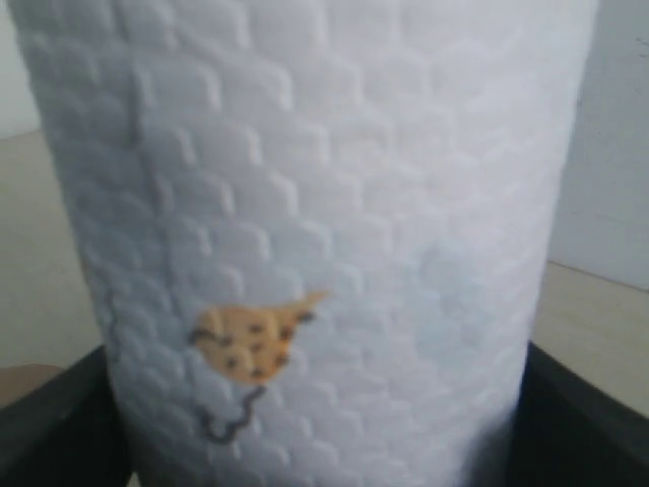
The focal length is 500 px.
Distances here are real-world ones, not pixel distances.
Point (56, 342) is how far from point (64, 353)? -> Around 16 millimeters.
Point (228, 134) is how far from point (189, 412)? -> Around 39 millimeters.
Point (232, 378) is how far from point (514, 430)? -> Around 52 millimeters.
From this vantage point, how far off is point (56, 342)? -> Around 331 millimeters.
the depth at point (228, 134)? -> Around 50 millimeters.
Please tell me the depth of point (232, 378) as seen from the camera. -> Around 62 millimeters.
